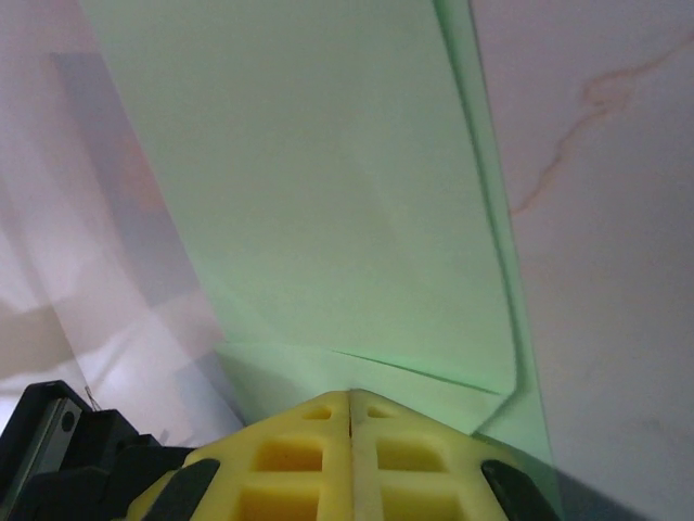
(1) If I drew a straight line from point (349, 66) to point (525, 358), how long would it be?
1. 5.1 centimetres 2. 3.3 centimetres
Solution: 1.
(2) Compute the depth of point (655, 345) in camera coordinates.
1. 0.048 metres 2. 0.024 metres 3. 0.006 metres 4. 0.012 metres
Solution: 1.
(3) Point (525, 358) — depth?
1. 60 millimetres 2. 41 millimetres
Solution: 1.
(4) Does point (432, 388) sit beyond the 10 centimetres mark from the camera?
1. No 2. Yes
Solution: 1.
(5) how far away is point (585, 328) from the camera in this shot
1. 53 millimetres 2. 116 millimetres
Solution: 1.
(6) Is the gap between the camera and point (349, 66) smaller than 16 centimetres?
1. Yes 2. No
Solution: 1.
